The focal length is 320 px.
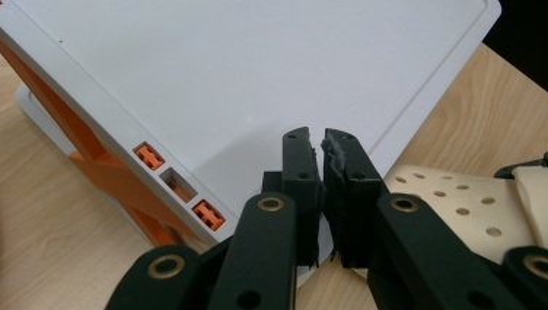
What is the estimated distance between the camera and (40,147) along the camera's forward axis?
264 mm

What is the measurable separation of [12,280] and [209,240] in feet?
0.676

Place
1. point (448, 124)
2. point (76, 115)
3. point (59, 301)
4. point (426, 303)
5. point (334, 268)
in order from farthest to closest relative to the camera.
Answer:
point (448, 124) → point (334, 268) → point (59, 301) → point (76, 115) → point (426, 303)

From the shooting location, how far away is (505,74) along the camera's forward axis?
0.467 metres

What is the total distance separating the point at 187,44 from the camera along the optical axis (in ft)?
0.421

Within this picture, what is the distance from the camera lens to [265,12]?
14.8 centimetres

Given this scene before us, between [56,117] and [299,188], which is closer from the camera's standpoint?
[299,188]

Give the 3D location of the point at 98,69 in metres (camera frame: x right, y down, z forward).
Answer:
(-0.062, -0.031, 0.114)

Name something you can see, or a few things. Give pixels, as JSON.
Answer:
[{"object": "clog", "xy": [458, 201]}]

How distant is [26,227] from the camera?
0.773 ft

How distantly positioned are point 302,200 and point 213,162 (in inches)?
1.65

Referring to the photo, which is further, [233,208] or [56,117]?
[56,117]

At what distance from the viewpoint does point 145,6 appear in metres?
0.132

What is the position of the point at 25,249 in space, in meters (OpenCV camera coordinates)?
(-0.175, 0.067, 0.229)

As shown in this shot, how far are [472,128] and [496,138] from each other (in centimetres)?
3.5

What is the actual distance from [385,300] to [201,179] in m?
0.064

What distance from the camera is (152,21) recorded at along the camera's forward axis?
0.129 meters

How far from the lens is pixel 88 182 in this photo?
0.260 meters
